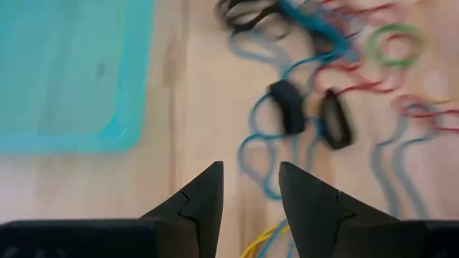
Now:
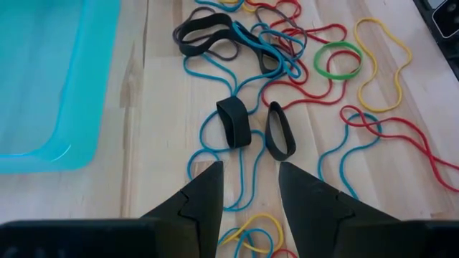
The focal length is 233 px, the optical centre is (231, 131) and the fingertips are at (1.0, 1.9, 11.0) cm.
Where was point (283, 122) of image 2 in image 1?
[340, 111]
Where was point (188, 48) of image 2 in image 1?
[235, 24]
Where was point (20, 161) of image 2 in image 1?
[79, 142]
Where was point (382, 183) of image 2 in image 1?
[442, 179]
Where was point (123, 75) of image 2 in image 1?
[165, 52]
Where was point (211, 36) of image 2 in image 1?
[259, 12]
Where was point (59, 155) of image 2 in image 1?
[115, 137]
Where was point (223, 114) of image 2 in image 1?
[277, 98]
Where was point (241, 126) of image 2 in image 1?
[294, 112]
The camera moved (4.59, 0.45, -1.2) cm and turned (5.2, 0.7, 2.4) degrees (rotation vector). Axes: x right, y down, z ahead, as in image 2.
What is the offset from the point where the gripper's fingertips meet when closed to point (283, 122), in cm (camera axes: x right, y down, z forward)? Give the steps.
Match in image 1: (340, 111)
Lens distortion: small
Corrected for the turn = (340, 111) rotated by (-5.2, -0.7, -2.4) degrees = (336, 128)
Shift in x = 336 - 283 = 53 px
Pixels from centre = 336 - 231 = 105 px
Depth = (focal length * move right - pixels from centre * move ahead) / shift = (233 * 4.59 - 105 * (-1.2)) / 53 = (1069.47 - (-126)) / 53 = 1195.47 / 53 = 22.6 cm
Right of the camera = (x - centre x) * depth / focal length = (283 - 231) * 22.6 / 233 = 5.0 cm
Down from the camera = (y - centre y) * depth / focal length = (122 - 131) * 22.6 / 233 = -0.9 cm
From the fingertips = (right, down, depth) - fingertips = (5.0, -0.9, 22.6) - (1.0, 1.9, 11.0) = (4.0, -2.8, 11.6) cm
Between the fingers? no
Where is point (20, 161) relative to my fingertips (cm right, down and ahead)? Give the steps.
Match in image 1: (79, 142)
Lens distortion: small
Corrected for the turn = (79, 142) rotated by (-5.2, -0.7, -2.4) degrees = (74, 170)
Shift in x = 74 - 20 = 54 px
Pixels from centre = 74 - 231 = -157 px
Depth = (focal length * move right - pixels from centre * move ahead) / shift = (233 * 4.59 - (-157) * (-1.2)) / 54 = (1069.47 - 188.4) / 54 = 881.07 / 54 = 16.3 cm
Right of the camera ~ -15.0 cm
Down from the camera ~ 2.2 cm
From the fingertips = (right, down, depth) - fingertips = (-15.0, 2.2, 16.3) - (1.0, 1.9, 11.0) = (-16.0, 0.3, 5.3) cm
Between the fingers? no
